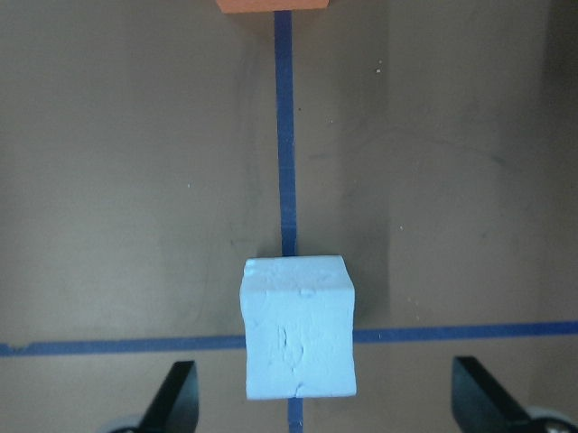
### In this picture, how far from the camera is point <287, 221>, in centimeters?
26.1

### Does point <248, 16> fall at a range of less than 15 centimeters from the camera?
No

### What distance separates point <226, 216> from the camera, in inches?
10.2

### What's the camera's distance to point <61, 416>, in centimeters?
28.7

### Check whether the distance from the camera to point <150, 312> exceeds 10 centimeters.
Yes

